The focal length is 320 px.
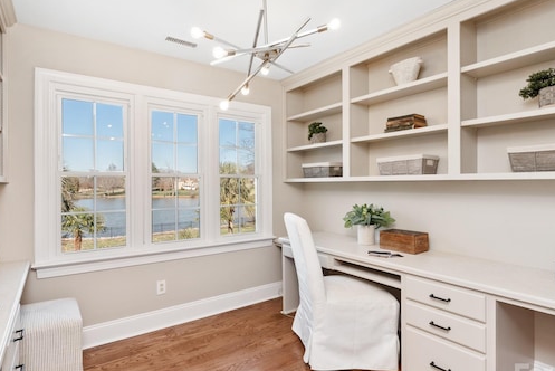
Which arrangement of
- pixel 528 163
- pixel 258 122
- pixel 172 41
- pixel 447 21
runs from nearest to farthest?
pixel 528 163 → pixel 447 21 → pixel 172 41 → pixel 258 122

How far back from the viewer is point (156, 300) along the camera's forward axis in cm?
291

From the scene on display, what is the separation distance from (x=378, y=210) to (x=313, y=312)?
1.11m

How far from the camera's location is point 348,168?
3.02 metres

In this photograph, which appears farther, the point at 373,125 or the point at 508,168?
the point at 373,125

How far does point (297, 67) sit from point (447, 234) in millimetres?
2167

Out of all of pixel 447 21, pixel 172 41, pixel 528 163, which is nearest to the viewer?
pixel 528 163

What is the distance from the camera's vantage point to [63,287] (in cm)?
250

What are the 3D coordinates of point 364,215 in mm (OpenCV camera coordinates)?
(770, 264, 2870)

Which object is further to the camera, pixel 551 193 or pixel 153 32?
pixel 153 32

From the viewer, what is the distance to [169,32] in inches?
101

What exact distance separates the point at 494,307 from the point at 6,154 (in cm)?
326

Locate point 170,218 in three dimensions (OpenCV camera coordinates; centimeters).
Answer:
(-102, 31, 305)

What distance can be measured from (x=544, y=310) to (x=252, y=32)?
2565 millimetres

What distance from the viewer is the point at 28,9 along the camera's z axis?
2195 millimetres

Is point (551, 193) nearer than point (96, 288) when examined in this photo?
Yes

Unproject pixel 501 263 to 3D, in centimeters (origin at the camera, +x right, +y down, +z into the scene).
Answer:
(152, 53, 221)

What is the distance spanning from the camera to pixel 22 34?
2376 millimetres

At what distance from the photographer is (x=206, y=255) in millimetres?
3203

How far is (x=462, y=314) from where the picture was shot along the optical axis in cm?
184

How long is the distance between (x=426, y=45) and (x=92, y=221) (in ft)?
10.2

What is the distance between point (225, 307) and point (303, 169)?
1704 mm

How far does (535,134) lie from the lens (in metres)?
2.11
